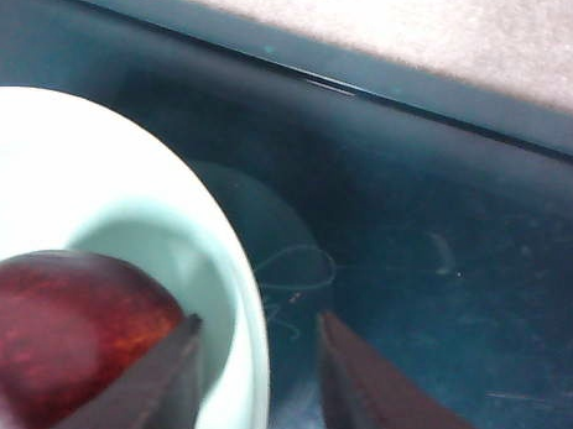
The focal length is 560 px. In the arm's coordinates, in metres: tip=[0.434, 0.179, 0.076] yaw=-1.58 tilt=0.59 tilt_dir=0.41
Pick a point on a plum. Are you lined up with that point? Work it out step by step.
Plum: pixel (26, 362)
Where the gripper would land: (261, 332)
Gap right in the picture ≈ -0.040 m
Gap up in the picture ≈ -0.004 m
Picture right, in the arm's axes = (cos(yaw), sin(yaw)) = (cos(-1.58), sin(-1.58)) = (-0.009, -1.000)
Picture up, in the arm's axes = (-sin(yaw), cos(yaw)) = (1.000, -0.009)
Move = gap right · picture right + gap up · picture up = -0.040 · (-0.009, -1.000) + (-0.004) · (1.000, -0.009) = (-0.004, 0.040) m
Goal = tip + move = (0.434, 0.179) + (-0.004, 0.040) = (0.430, 0.219) m
Length of the move = √((-0.004)² + 0.040²) = 0.040 m
Lined up (within 0.02 m)? 0.040 ≥ 0.02, so no
